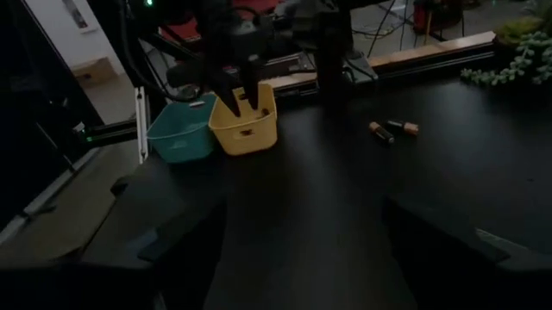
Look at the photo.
- Quick sanity check: is the teal bin at pixel (183, 138) closer than 500 mm to the end effector tips? Reply YES or NO.
- YES
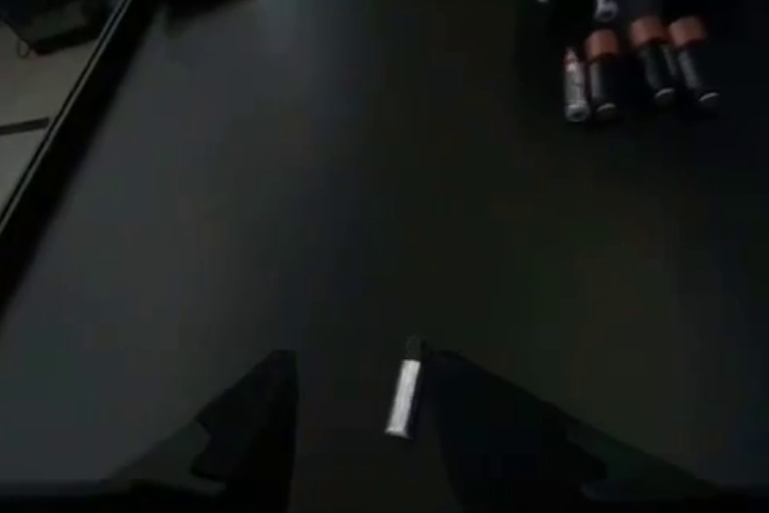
- Quick sanity check: is the small white battery at pixel (402, 390) closer than 280 mm to the end effector tips? Reply YES or NO.
- YES
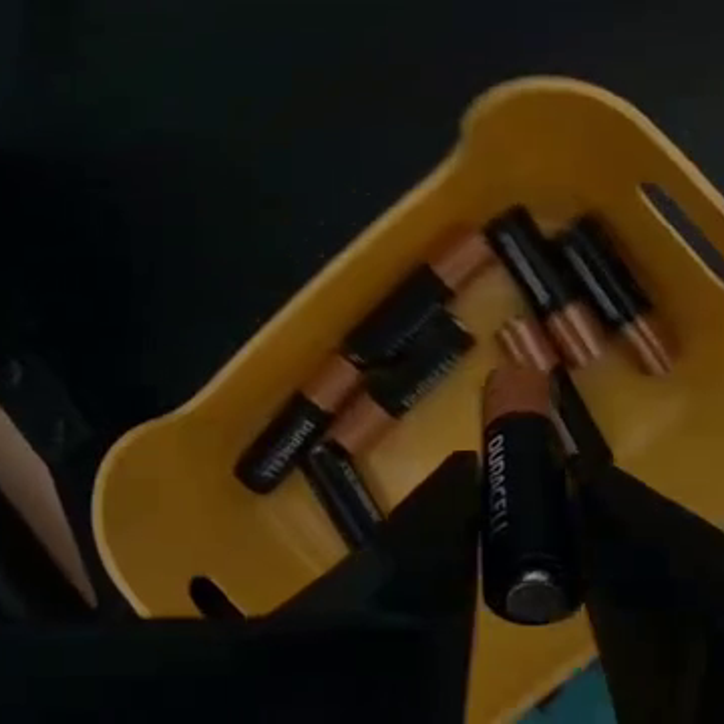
- Quick sanity check: is the dark battery at pixel (525, 511) closer than 50 mm to the end effector tips? Reply YES or NO.
- YES
